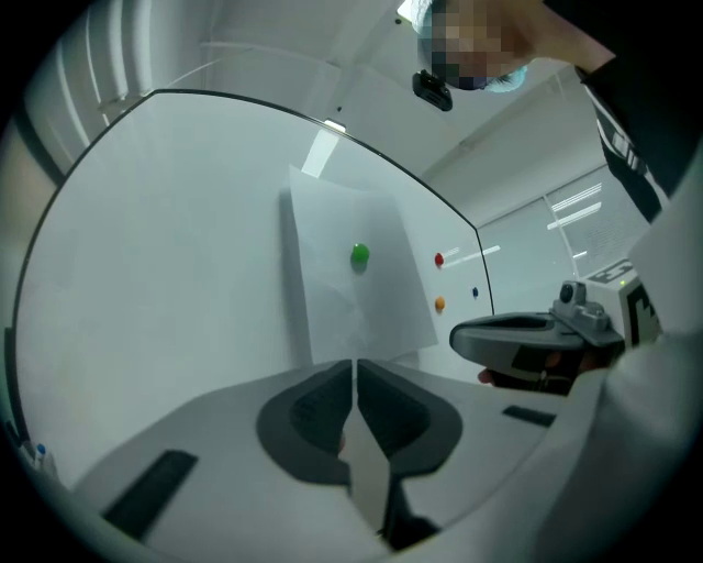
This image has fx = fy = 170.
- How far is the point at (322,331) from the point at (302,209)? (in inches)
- Around 6.7 inches, point to point.
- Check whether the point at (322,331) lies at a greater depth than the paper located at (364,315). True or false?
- false
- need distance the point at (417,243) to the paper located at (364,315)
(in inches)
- Approximately 8.5 inches.
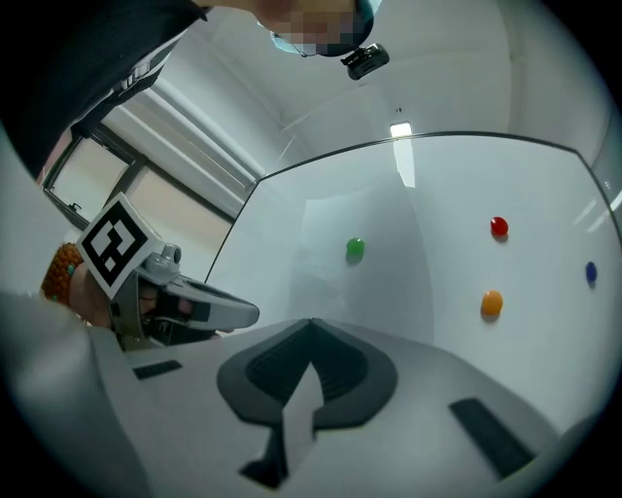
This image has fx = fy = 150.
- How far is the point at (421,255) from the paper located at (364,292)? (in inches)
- Around 3.8 inches, point to point.
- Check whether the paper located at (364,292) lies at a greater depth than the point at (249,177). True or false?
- false
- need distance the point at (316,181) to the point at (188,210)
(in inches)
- Approximately 69.5 inches.
